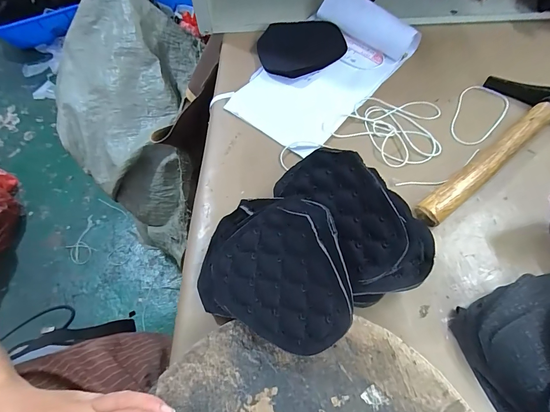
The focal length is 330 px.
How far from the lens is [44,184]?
1.122 metres

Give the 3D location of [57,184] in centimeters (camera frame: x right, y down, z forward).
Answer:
(-74.6, -7.4, 112.6)

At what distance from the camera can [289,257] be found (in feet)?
0.784

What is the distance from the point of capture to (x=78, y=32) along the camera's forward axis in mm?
772

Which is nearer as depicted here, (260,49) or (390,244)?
(390,244)

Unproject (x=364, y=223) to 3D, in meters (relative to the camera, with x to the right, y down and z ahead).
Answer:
(0.067, 0.013, 0.245)

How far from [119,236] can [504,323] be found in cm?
106.8

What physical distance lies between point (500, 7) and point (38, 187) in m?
1.313

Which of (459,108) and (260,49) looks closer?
(459,108)

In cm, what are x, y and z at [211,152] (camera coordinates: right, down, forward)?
(-7.2, -6.1, 37.3)

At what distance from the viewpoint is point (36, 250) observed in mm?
1032

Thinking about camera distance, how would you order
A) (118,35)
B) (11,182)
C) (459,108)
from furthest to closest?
(11,182) → (118,35) → (459,108)

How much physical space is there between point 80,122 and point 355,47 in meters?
0.655

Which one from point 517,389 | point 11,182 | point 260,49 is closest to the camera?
point 517,389

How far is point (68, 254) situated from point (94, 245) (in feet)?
0.258

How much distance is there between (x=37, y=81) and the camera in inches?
51.43

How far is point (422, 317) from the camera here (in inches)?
10.89

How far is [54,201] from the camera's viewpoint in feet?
3.607

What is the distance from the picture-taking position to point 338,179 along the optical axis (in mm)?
255

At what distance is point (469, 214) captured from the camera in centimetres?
32.0

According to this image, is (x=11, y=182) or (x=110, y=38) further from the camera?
(x=11, y=182)

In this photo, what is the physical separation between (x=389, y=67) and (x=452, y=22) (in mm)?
129

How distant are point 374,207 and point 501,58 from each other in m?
0.370
